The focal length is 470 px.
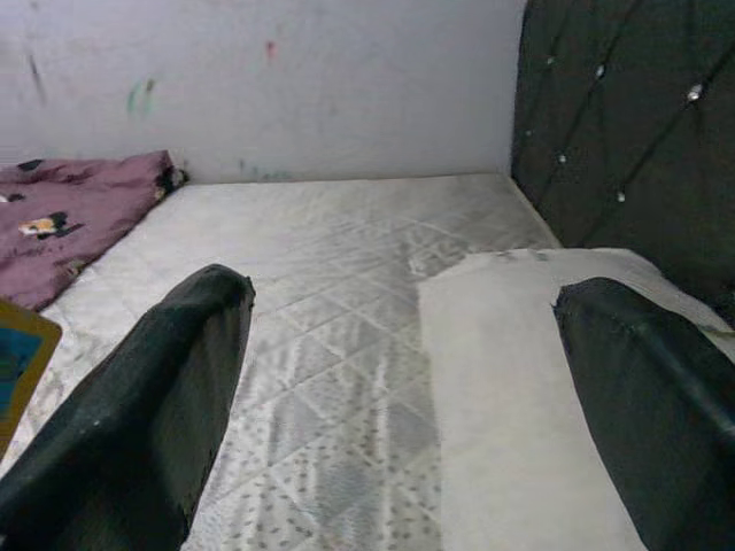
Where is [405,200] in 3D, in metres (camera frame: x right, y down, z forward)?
(0.105, -0.197, 1.294)

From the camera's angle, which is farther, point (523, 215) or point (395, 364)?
point (523, 215)

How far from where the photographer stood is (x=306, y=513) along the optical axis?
0.502 meters

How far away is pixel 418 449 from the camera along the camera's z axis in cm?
56.8

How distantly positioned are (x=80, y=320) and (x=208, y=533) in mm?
544

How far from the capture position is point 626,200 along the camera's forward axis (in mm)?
729

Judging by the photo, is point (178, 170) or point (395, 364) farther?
point (178, 170)

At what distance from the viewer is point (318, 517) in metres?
0.497

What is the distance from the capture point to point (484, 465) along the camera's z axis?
0.409m

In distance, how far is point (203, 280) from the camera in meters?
0.088

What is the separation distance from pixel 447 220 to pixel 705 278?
658 millimetres

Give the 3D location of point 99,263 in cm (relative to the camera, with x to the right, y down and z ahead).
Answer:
(-60.8, -1.9, 105.7)

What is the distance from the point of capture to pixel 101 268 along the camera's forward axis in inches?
40.68

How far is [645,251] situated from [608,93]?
0.943 feet

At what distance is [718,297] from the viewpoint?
1.742 feet

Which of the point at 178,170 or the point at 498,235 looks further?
the point at 178,170

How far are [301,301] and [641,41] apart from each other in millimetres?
678
